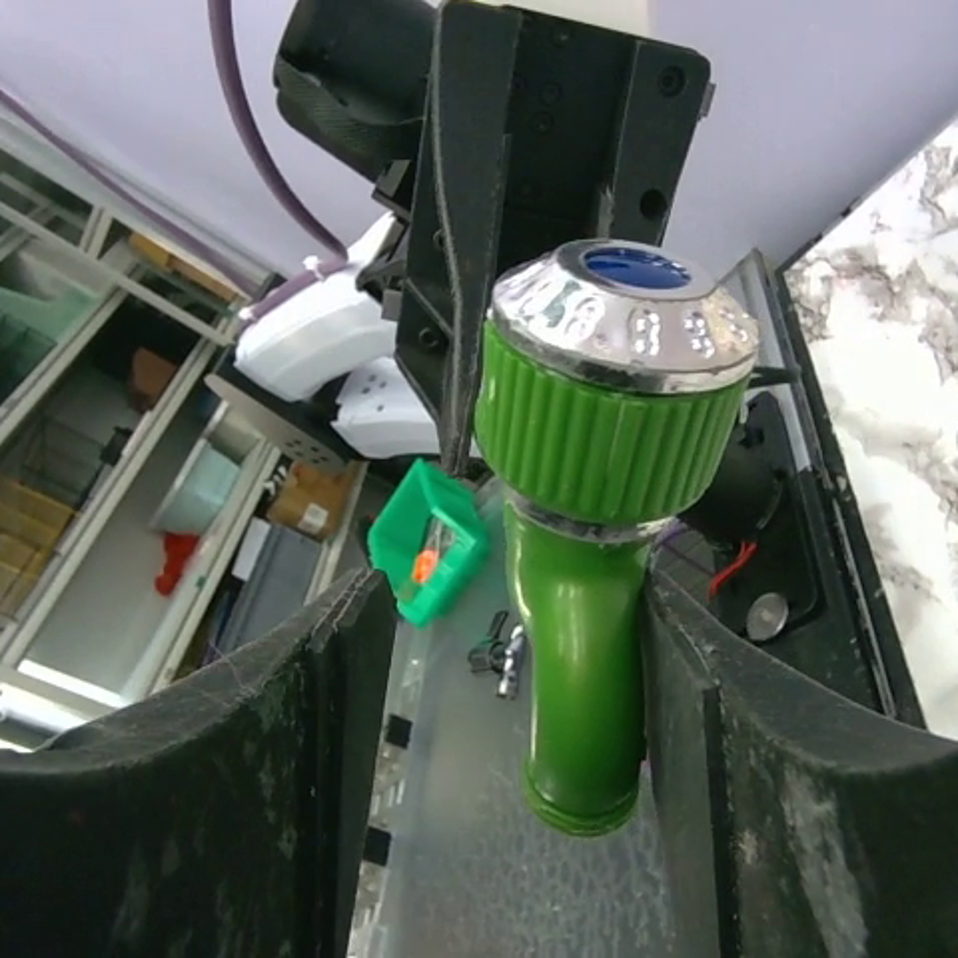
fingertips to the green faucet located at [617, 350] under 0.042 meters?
no
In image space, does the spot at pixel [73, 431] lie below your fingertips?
no
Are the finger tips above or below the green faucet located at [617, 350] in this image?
below
